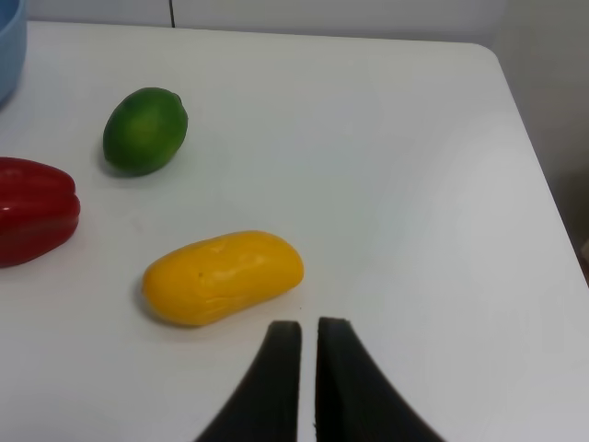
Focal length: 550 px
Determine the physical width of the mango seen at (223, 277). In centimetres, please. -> 5.5 centimetres
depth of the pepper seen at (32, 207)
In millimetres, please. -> Roughly 389 millimetres from the viewpoint.
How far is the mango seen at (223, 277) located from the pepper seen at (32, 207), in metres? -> Looks like 0.144 metres.
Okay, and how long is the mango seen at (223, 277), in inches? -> 4.2 inches, roughly.
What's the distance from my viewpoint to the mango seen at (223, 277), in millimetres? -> I'd say 370 millimetres.
